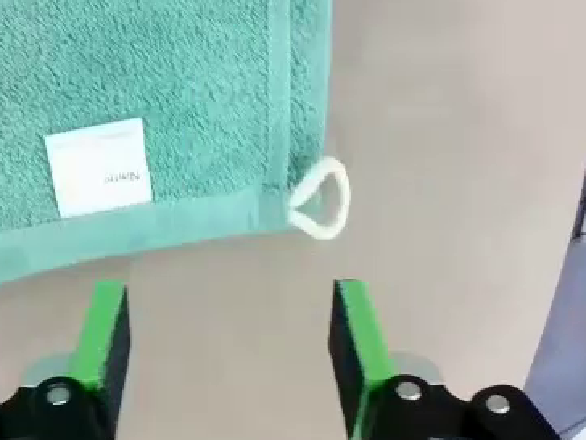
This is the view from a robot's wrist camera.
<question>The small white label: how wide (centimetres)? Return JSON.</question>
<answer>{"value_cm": 3.3}</answer>
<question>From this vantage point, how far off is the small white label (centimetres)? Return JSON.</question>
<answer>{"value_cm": 19.6}</answer>
